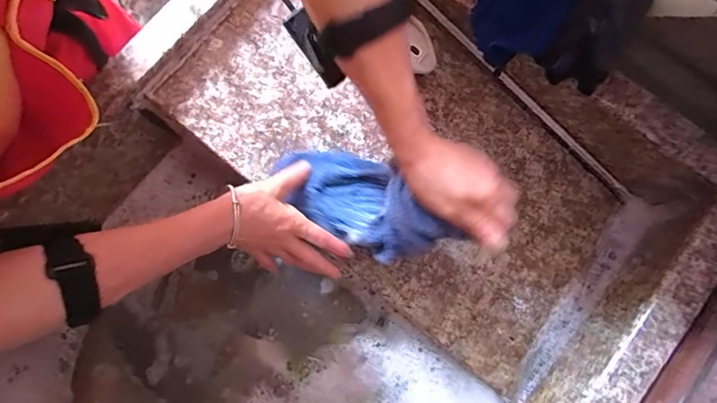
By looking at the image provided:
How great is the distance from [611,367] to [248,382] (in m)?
0.404

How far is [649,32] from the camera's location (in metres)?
0.437

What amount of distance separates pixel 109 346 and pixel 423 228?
0.435 metres

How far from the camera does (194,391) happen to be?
0.511 metres

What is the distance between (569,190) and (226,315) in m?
0.475

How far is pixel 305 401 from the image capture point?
0.506m

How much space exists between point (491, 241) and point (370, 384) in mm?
267

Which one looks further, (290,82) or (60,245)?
(290,82)

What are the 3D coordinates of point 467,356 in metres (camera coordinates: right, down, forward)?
(0.131, 0.187, 0.490)

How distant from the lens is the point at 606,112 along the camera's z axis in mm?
434

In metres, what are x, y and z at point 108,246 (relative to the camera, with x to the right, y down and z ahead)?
(-0.190, 0.034, 0.309)

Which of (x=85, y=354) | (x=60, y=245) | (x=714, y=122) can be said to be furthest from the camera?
(x=85, y=354)

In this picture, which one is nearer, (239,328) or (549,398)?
(549,398)

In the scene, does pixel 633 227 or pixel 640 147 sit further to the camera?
pixel 633 227

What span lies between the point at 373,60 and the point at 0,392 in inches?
23.91

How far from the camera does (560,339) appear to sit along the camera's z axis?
1.648ft

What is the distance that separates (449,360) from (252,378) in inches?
9.86

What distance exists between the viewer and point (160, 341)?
520 millimetres

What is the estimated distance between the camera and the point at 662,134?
1.342 ft

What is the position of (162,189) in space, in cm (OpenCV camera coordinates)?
(-26.8, -1.6, 55.7)

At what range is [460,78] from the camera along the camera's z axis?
0.502 meters

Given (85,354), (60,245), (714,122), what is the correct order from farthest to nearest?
1. (85,354)
2. (714,122)
3. (60,245)

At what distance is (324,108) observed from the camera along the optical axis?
473mm
